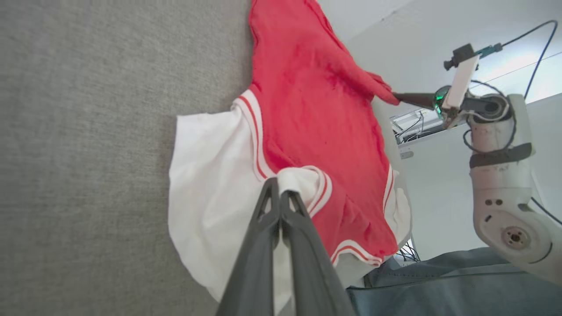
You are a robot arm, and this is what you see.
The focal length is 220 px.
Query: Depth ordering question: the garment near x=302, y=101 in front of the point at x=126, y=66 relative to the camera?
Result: No
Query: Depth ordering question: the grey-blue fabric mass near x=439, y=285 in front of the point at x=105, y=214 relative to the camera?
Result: No
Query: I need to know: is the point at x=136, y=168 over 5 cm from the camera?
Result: Yes
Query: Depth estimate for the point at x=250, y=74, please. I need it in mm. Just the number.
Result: 185
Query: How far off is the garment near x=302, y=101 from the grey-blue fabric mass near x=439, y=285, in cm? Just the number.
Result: 55.5
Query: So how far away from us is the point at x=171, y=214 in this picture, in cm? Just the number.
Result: 12.1
